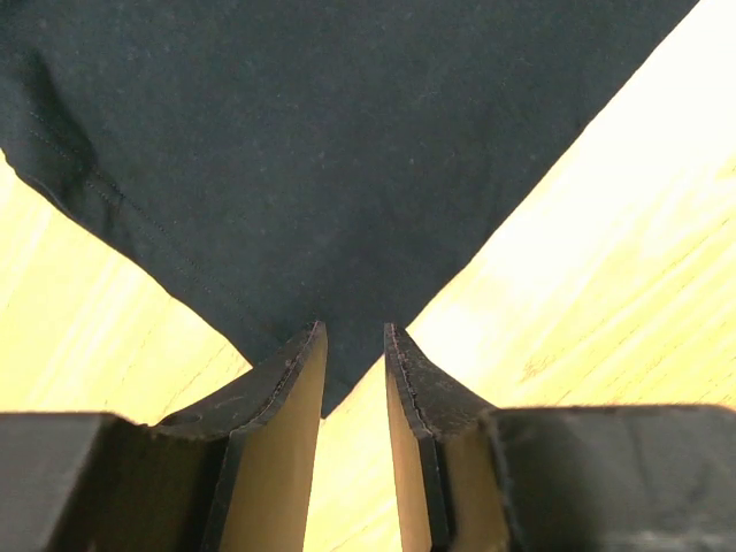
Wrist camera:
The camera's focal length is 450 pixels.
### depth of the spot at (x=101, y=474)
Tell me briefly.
Maybe 3.4 centimetres.

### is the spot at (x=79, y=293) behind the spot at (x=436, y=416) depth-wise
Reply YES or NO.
YES.

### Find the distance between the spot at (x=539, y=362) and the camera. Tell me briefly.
21.3 centimetres or so.

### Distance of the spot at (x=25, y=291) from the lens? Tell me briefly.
Roughly 22.4 centimetres from the viewpoint.

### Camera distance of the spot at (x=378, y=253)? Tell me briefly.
That's 20.3 centimetres.

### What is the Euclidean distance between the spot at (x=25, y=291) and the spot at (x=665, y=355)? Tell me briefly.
It's about 31.2 centimetres.

